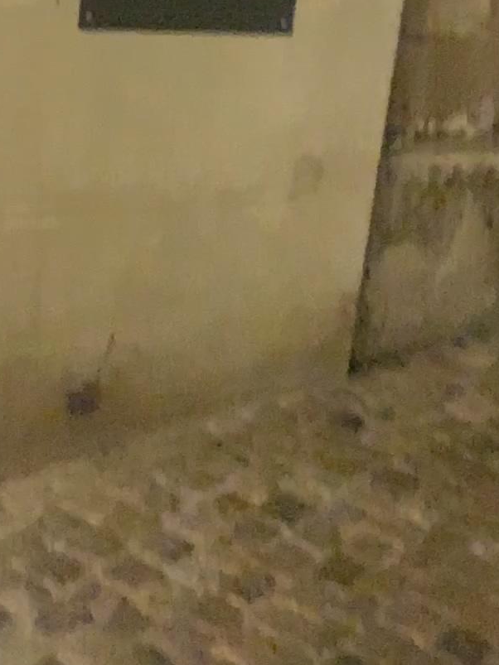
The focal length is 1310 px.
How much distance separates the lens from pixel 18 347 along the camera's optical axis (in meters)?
2.75

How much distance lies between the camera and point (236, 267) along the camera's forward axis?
9.96 feet

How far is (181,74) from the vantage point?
2.75 metres

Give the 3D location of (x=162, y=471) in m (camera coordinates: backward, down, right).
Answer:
(-2.90, 0.30, -0.19)

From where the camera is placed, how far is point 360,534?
2.72 meters

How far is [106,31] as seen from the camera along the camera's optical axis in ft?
8.55

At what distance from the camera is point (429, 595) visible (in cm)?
254

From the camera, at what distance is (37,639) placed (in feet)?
7.54

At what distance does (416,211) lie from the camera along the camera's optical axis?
346 centimetres

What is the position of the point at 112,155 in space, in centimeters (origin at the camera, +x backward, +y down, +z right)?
(-272, -37, -29)

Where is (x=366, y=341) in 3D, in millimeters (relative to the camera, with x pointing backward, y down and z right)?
(-3467, 20, 302)

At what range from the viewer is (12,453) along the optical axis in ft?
9.31
